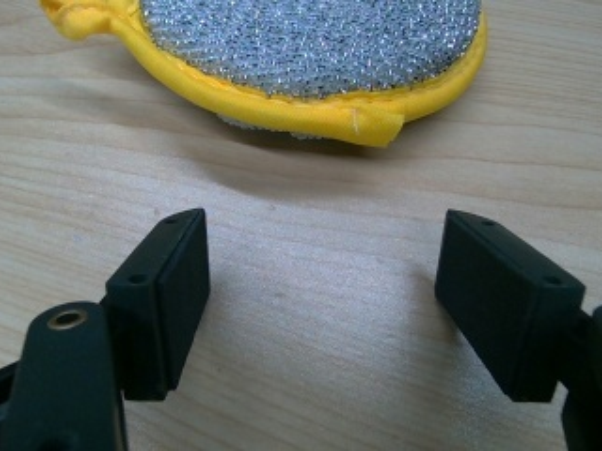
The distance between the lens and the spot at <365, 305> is 107 millimeters.
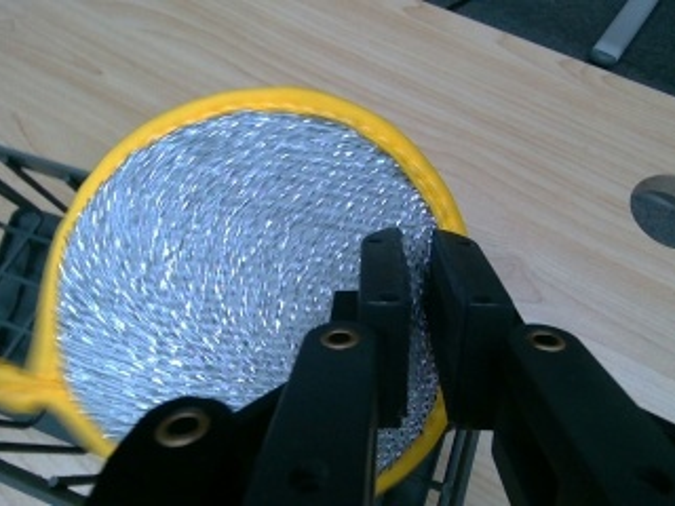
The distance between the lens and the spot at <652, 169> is 258 millimeters.
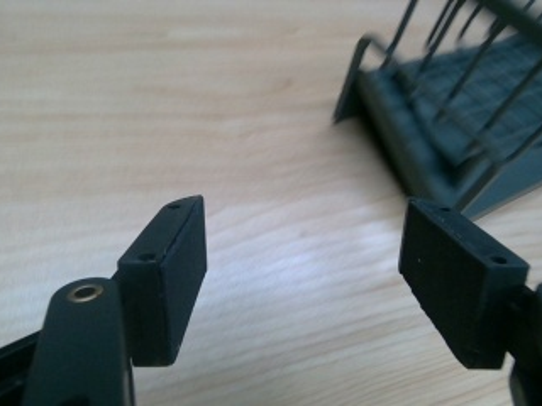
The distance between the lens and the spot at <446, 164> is 186 millimeters.
